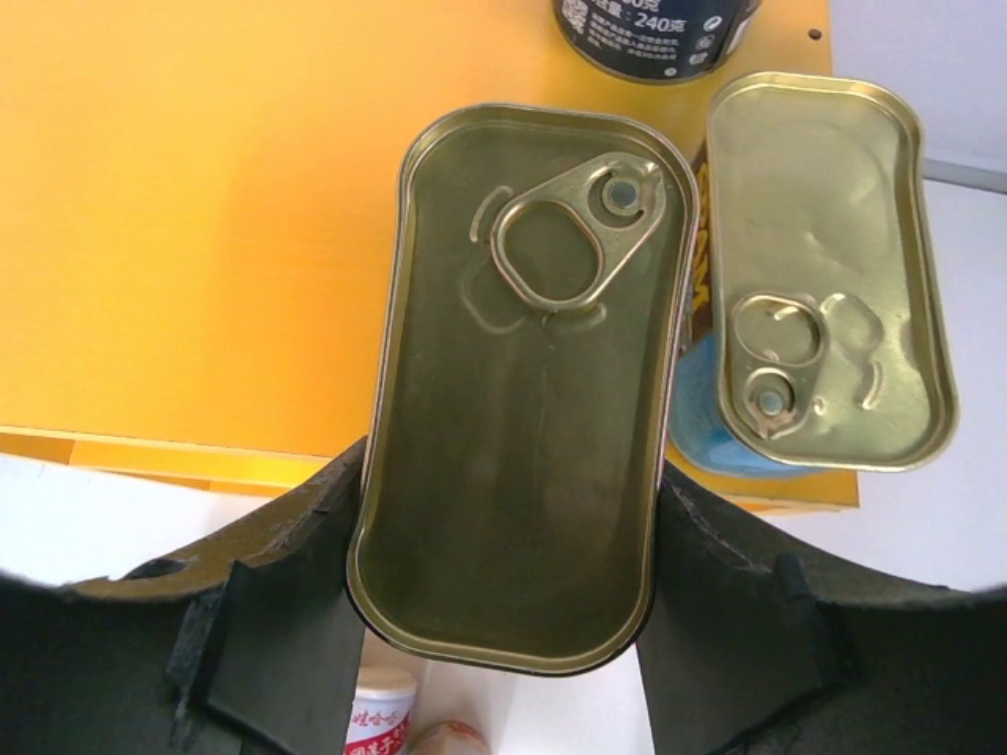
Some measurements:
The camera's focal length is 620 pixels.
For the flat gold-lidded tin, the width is 53mm.
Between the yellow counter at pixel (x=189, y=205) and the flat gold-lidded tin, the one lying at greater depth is the yellow counter.
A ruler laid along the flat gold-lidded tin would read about 102mm.
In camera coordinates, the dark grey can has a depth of 192mm.
